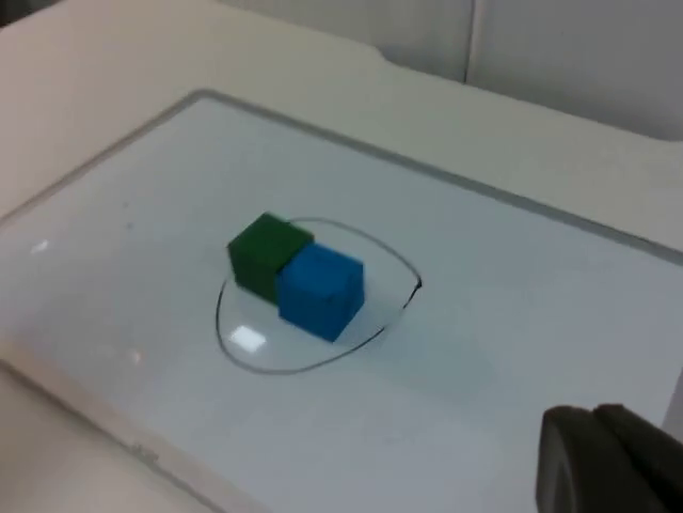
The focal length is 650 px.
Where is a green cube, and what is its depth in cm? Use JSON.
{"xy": [261, 251], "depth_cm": 49.9}
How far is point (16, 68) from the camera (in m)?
0.806
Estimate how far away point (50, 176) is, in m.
0.649
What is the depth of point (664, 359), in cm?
49.1
